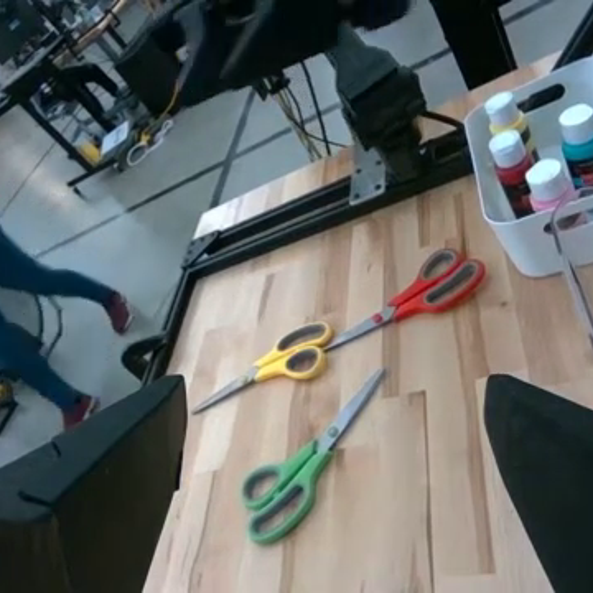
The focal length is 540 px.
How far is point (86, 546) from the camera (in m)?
0.065
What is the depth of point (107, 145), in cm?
463.6
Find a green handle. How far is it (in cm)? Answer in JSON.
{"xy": [302, 486], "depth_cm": 47.3}
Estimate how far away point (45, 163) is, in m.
5.324
